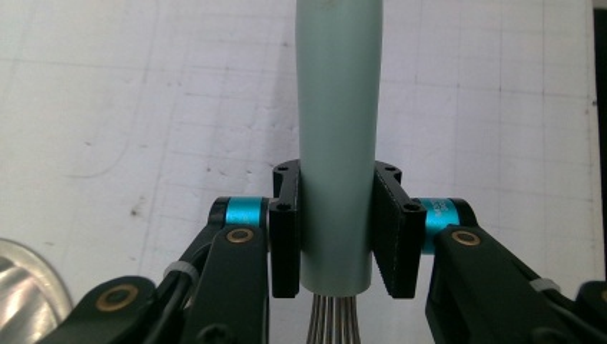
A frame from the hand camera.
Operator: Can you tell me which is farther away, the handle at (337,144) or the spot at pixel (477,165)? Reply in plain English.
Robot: Out of the handle at (337,144) and the spot at pixel (477,165), the one further from the camera is the spot at pixel (477,165).
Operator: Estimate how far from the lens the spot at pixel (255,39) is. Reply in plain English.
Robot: The picture puts the spot at pixel (255,39) at a depth of 20.3 cm.
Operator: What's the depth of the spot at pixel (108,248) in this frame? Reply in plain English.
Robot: Along the camera's viewing axis, the spot at pixel (108,248) is 18.5 cm out.
